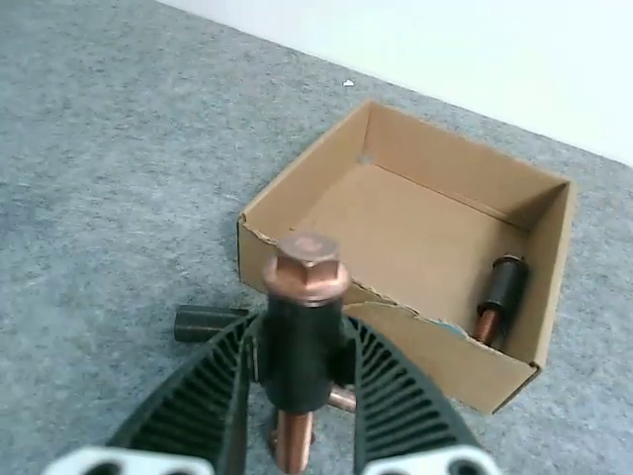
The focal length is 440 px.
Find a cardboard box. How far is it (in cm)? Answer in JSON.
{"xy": [422, 205], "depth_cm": 32.8}
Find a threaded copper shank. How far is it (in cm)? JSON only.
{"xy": [293, 427], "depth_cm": 12.0}
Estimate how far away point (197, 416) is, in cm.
8.6
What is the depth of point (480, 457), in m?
0.075
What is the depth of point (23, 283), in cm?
23.6
